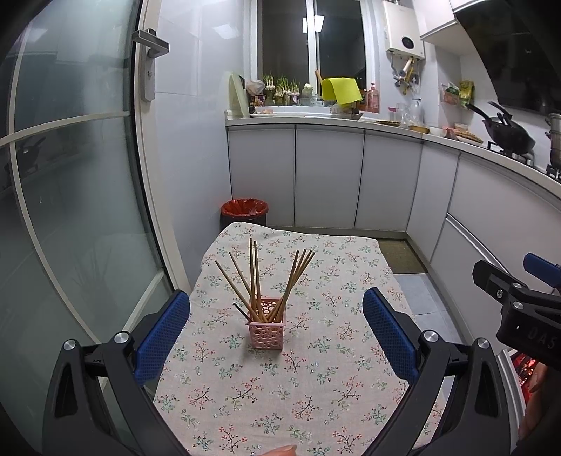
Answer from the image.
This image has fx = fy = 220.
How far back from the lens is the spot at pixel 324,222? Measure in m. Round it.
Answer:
About 1.35 metres from the camera.
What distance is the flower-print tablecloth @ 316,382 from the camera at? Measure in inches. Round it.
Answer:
Approximately 14 inches.
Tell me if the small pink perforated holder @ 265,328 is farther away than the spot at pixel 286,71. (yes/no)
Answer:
no
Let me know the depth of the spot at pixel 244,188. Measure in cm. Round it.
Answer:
Around 130 centimetres.
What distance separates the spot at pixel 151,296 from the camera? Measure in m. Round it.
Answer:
Approximately 0.40 metres.
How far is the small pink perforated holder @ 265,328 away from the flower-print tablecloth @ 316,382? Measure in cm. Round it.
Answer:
Best guess: 15 centimetres.
